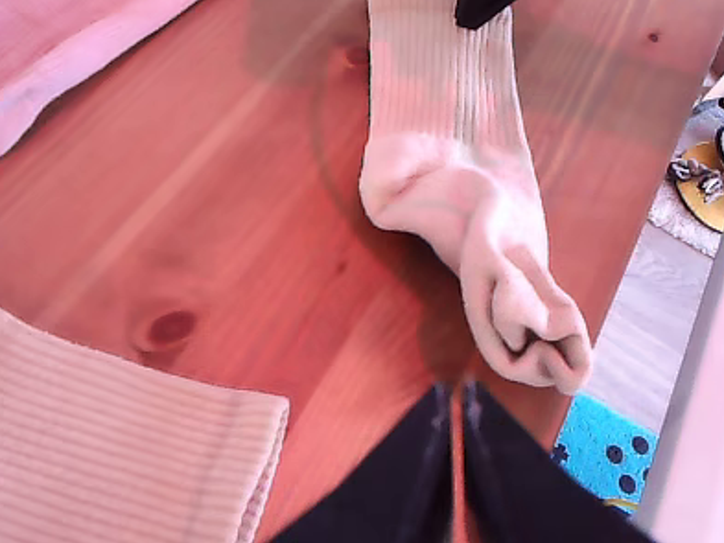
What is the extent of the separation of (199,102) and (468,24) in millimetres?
125

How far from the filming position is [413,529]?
0.092m

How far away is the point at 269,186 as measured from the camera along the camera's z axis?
0.336 metres

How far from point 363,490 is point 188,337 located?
21.1 centimetres

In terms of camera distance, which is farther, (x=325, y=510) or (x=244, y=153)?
(x=244, y=153)

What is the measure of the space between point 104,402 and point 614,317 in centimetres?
104.9

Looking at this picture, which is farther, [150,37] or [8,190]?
[150,37]

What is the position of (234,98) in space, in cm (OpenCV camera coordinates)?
(-5.3, -7.3, 35.3)

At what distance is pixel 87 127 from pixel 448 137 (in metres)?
0.143

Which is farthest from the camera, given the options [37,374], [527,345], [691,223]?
[691,223]

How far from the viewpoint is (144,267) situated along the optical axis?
1.014 feet

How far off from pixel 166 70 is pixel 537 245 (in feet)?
0.557

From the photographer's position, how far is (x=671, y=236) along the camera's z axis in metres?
1.315

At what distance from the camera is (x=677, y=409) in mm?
320

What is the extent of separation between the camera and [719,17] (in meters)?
0.451

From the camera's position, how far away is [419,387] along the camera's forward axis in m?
0.308

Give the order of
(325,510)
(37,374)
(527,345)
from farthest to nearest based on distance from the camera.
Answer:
(527,345) → (37,374) → (325,510)

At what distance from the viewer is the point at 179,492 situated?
0.886 ft

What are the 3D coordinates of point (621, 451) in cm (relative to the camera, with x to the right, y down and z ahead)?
(35.2, 24.4, 111.9)

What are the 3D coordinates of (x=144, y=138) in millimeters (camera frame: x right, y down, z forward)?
(-85, -52, 335)

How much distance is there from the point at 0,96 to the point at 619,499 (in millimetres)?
972

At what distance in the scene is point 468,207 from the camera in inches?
12.27

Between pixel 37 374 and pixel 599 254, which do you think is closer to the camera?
pixel 37 374
